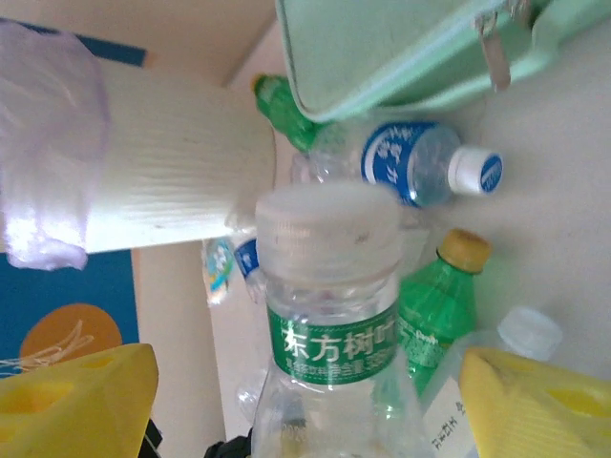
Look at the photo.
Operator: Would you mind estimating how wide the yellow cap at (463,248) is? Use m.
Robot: 0.029
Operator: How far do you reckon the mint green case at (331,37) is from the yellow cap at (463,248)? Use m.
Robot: 0.175
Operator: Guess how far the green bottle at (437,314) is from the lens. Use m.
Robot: 0.251
